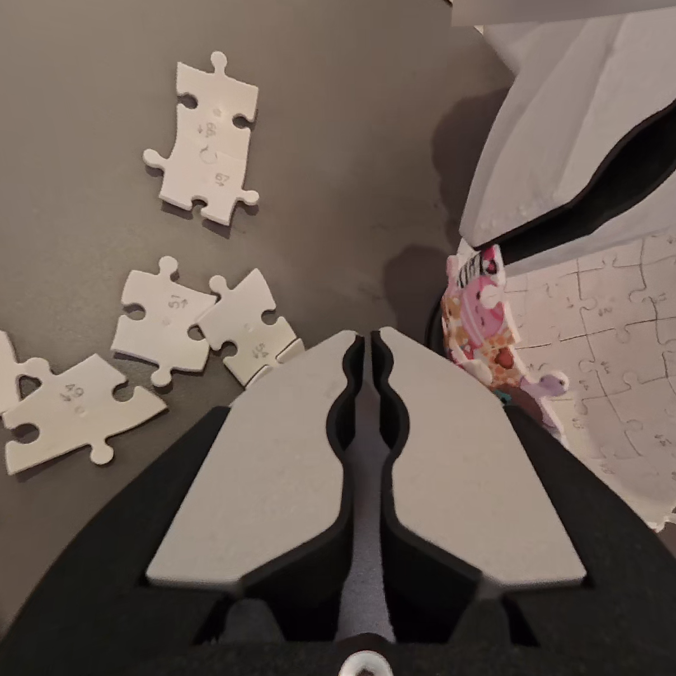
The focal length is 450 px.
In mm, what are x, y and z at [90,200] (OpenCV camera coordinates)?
(-78, -43, 155)

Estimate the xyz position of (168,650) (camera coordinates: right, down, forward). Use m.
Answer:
(-0.020, 0.038, 0.054)

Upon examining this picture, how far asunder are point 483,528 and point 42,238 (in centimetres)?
15.0

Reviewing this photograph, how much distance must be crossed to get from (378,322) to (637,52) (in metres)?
0.114

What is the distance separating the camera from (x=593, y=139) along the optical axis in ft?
0.272

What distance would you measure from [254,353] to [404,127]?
12.5 centimetres

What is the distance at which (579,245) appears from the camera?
3.82 inches

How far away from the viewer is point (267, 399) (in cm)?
9.8

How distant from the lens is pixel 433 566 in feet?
0.208

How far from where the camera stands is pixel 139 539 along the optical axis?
0.226 feet

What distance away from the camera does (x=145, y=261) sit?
155 millimetres

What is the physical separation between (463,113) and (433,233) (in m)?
0.069

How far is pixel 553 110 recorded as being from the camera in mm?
82

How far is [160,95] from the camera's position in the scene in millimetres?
173

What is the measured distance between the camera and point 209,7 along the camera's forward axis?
0.189 metres

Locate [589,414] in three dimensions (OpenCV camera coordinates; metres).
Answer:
(0.107, 0.033, 0.180)
